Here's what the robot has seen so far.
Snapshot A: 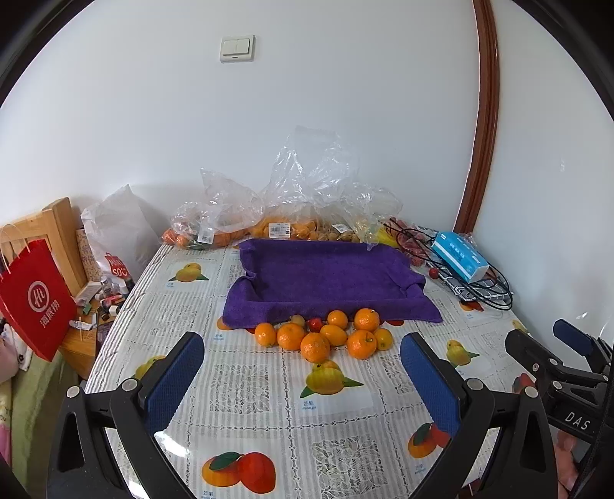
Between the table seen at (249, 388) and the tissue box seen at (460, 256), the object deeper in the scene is the tissue box.
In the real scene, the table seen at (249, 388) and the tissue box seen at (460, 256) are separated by 21.7 in, point to point.
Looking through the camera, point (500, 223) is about 21.9 in away.
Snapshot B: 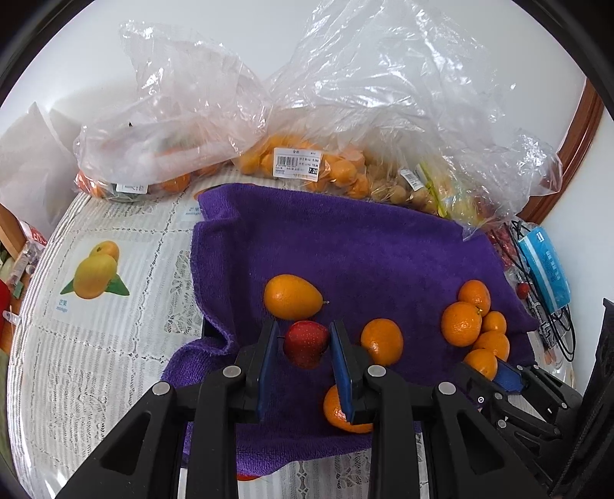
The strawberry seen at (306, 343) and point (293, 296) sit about 2.1 in from each other.
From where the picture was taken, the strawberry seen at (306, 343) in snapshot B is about 4.2 in away.
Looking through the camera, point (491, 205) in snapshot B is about 7.4 in away.
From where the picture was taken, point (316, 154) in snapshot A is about 19.1 in away.
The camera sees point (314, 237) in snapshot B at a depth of 8.9 in.
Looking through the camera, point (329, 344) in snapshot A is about 12.7 in away.
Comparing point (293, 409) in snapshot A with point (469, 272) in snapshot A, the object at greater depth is point (469, 272) in snapshot A.
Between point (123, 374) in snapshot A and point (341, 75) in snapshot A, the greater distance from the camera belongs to point (341, 75) in snapshot A.
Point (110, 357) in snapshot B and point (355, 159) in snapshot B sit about 12.4 in from each other.
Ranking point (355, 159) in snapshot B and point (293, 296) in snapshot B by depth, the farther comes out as point (355, 159) in snapshot B.
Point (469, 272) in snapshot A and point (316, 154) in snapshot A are 18.3 in apart.
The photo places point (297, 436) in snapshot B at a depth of 4.7 in.
